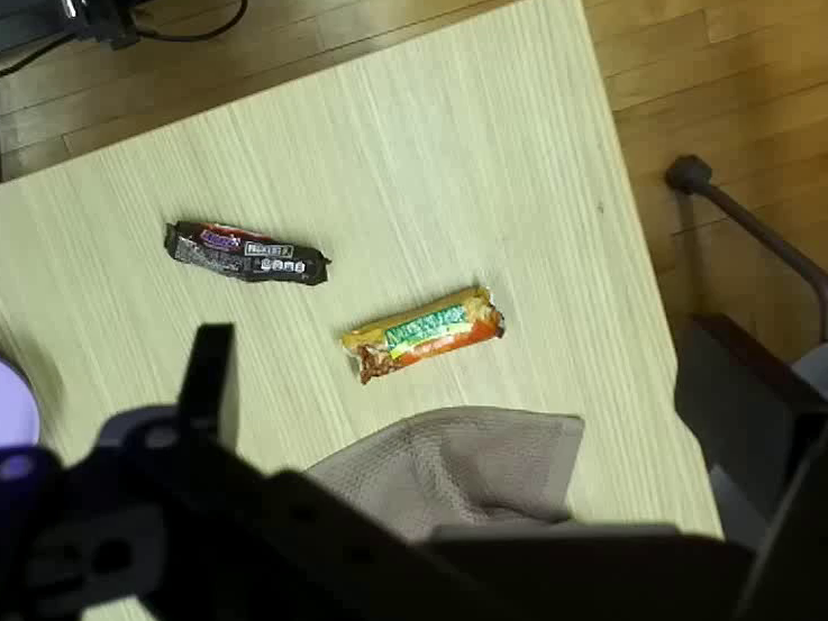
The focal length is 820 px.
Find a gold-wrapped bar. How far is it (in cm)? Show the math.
Pixel: (425, 335)
Edges: (350, 357), (497, 307)
Apparent span = √((497 - 350)² + (357 - 307)²) = 155 px
True span ≈ 12.3 cm
Depth = focal length × true span / apparent span = 820 × 12.3 / 155 = 65.1 cm
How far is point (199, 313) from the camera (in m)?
0.660
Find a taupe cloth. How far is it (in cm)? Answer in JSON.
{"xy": [461, 459], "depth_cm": 68.8}
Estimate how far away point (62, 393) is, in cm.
66.8
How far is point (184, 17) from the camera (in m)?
1.323
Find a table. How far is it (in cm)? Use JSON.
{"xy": [455, 121], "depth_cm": 63.9}
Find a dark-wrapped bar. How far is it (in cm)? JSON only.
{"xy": [247, 252], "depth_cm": 62.7}
